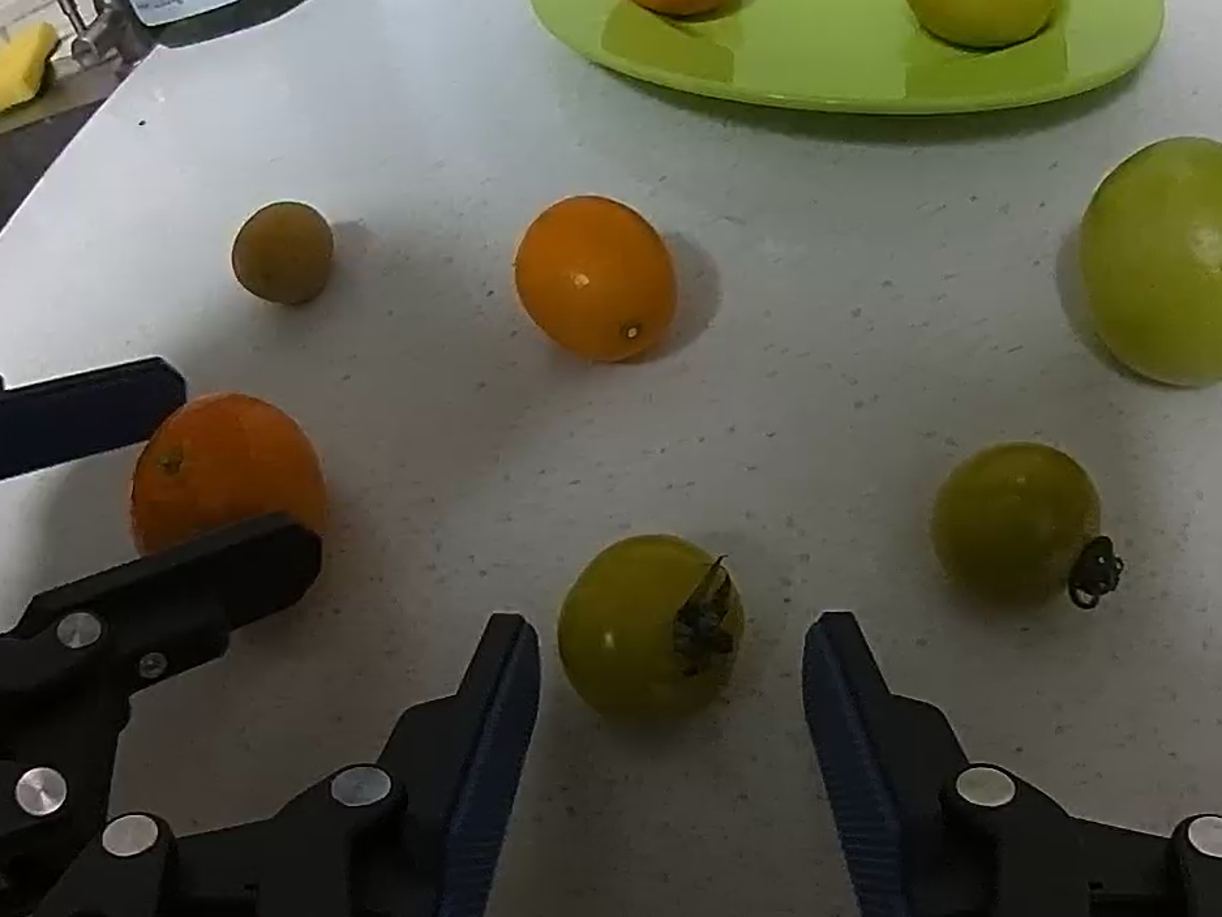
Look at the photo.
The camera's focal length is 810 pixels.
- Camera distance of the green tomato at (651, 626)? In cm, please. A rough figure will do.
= 11
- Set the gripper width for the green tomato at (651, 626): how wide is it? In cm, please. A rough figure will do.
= 3
